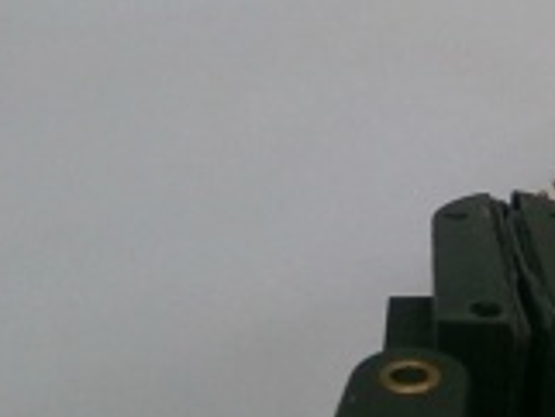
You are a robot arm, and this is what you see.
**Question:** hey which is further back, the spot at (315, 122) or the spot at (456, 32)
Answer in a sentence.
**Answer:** Of the pair the spot at (315, 122) and the spot at (456, 32), the one farther out is the spot at (456, 32).

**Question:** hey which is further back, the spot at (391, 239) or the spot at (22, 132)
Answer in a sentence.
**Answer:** Of the pair the spot at (391, 239) and the spot at (22, 132), the one farther out is the spot at (22, 132).

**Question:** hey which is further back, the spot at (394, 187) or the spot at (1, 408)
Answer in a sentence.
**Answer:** Of the pair the spot at (394, 187) and the spot at (1, 408), the one farther out is the spot at (394, 187).

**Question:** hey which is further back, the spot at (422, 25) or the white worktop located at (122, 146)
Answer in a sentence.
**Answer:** Of the pair the spot at (422, 25) and the white worktop located at (122, 146), the one farther out is the spot at (422, 25).

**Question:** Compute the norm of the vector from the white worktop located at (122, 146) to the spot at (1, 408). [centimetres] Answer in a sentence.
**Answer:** A string stretched from the white worktop located at (122, 146) to the spot at (1, 408) would measure 10 cm.

